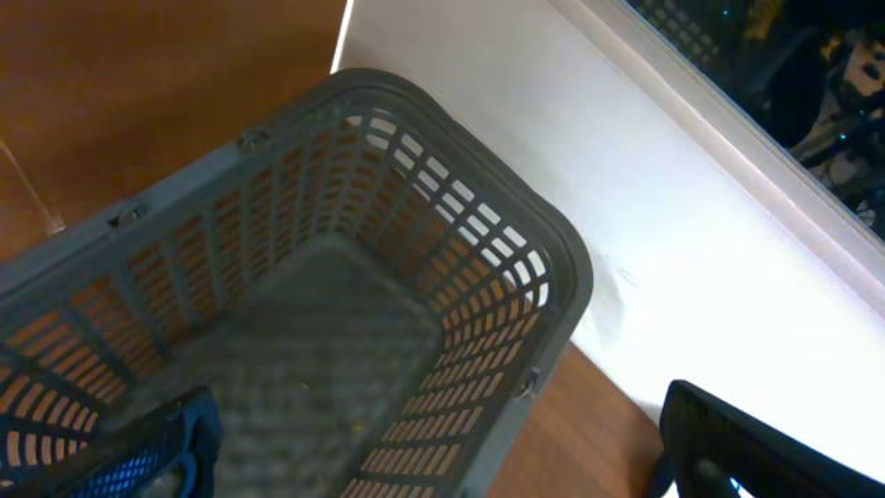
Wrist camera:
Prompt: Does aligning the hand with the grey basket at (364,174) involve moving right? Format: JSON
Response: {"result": false}

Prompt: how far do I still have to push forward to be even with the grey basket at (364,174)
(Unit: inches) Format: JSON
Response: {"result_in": 16.6}

